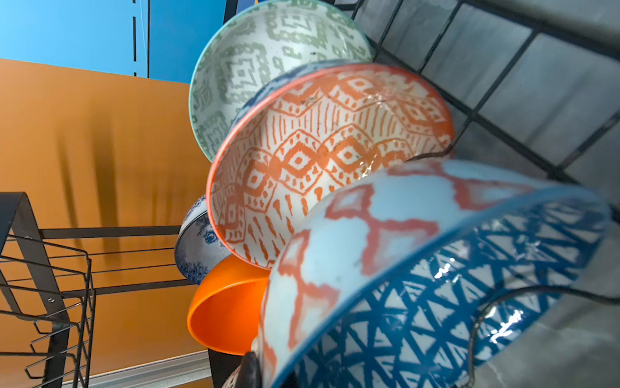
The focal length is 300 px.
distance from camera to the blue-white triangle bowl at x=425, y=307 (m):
0.148
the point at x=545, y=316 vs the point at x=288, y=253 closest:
point at x=288, y=253
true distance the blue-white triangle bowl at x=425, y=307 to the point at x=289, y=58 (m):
0.145
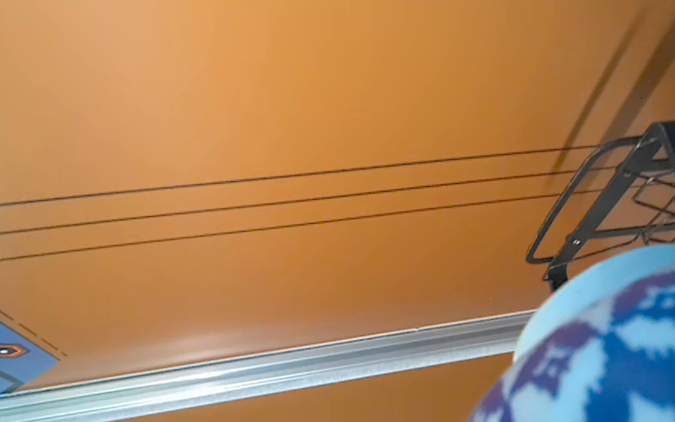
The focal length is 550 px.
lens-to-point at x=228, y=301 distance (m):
0.620
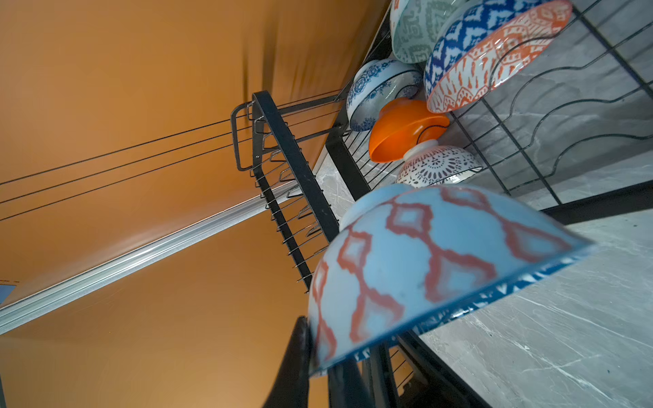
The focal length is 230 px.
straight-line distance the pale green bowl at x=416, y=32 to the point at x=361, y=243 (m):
0.308
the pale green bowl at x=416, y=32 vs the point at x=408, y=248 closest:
point at x=408, y=248
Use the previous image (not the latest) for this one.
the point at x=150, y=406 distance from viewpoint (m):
0.772
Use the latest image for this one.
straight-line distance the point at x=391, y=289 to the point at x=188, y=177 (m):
0.526
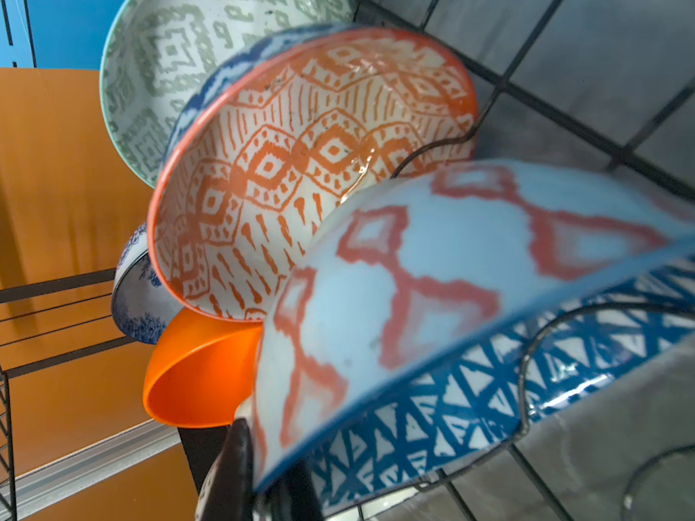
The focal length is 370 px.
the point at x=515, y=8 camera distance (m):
0.138
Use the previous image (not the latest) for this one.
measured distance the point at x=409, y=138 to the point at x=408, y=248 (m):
0.303
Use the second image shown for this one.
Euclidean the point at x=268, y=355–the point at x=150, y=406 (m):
0.163
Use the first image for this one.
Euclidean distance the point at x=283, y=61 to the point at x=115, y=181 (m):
0.255
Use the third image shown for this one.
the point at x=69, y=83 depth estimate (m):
0.241
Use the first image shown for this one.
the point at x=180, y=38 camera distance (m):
0.257
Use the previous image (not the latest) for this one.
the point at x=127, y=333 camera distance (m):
0.599
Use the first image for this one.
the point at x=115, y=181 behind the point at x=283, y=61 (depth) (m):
0.135
